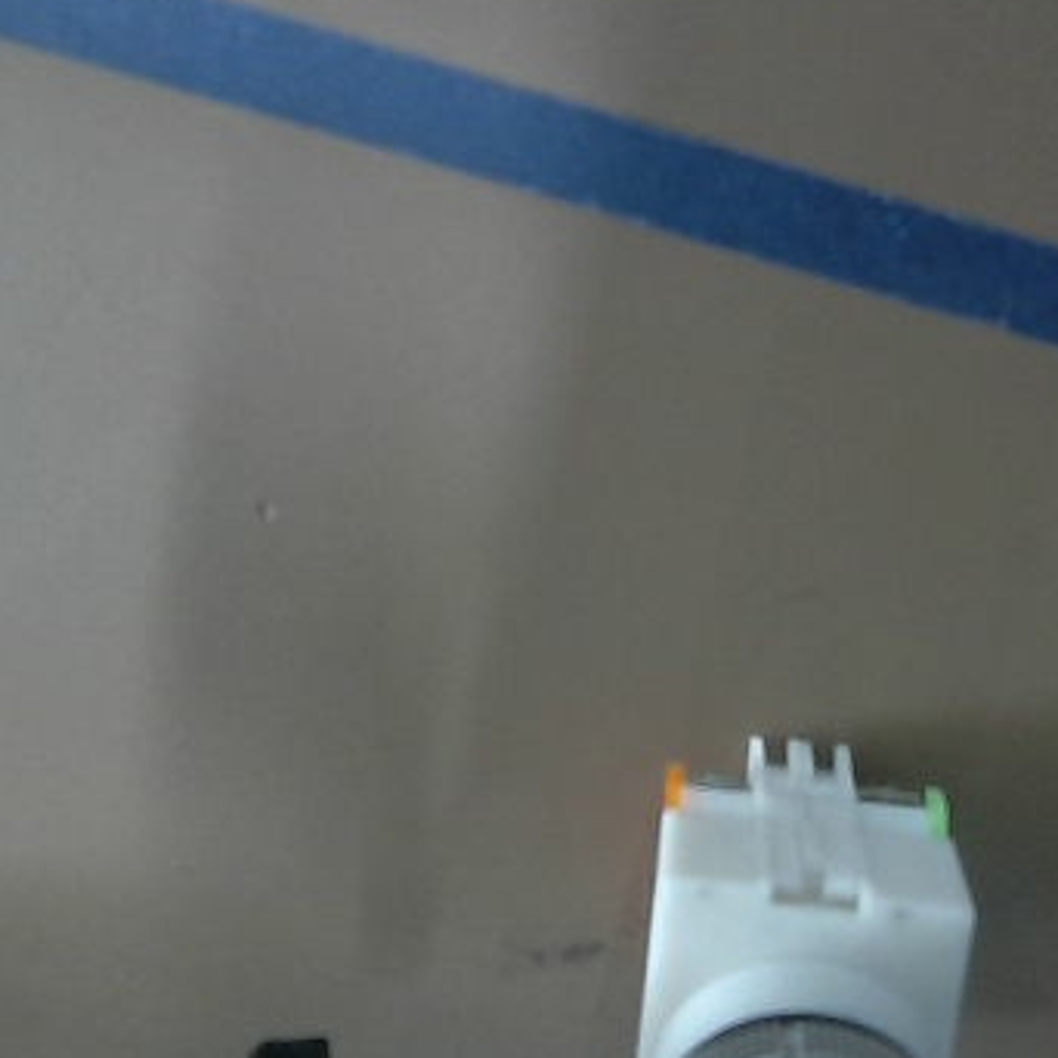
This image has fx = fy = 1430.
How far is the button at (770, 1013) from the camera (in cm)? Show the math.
True size ~ 2.9 cm
Edges: (641, 1013), (960, 1013)
Size in the image = 960 - 641 = 319 px
Distance from the camera = focal length * true size / size in the image = 1430 * 2.9 / 319 = 13.0 cm
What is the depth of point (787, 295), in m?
0.15
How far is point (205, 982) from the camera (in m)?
0.18
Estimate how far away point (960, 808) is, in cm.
16.6
